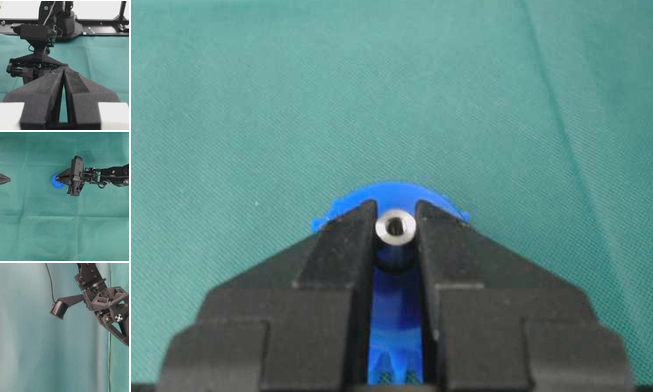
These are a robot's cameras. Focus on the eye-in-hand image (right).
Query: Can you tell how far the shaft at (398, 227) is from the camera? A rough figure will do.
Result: roughly 15 cm
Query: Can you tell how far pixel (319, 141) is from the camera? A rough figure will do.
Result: roughly 24 cm
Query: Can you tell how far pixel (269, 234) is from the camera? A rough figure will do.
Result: roughly 22 cm
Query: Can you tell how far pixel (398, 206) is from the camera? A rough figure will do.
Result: roughly 18 cm
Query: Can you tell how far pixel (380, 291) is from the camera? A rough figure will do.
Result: roughly 16 cm
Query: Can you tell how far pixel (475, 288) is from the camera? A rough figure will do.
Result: roughly 10 cm
